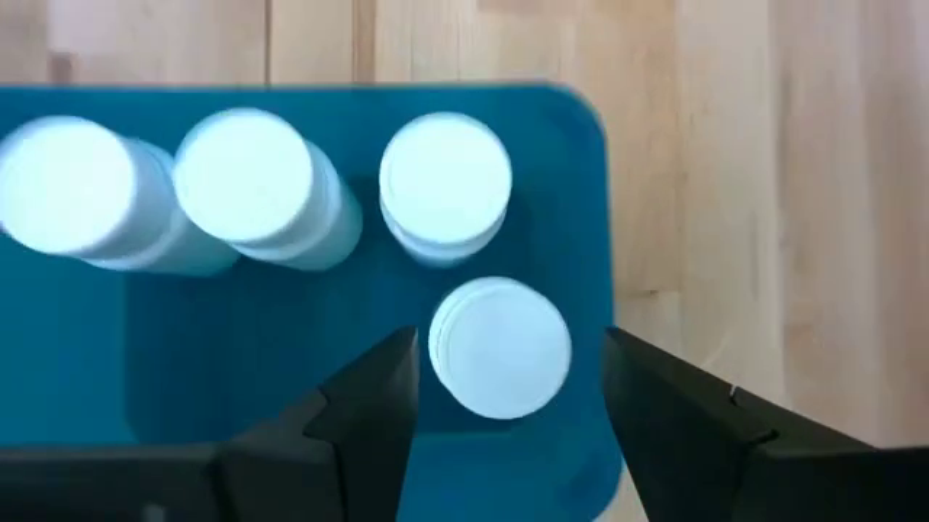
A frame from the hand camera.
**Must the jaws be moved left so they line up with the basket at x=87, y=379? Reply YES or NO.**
YES

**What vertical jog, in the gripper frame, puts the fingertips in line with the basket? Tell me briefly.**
A correction of 0.049 m down.

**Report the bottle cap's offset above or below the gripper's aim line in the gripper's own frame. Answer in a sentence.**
It's 0.008 m down.

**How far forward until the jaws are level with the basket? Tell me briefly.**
About 0.059 m.

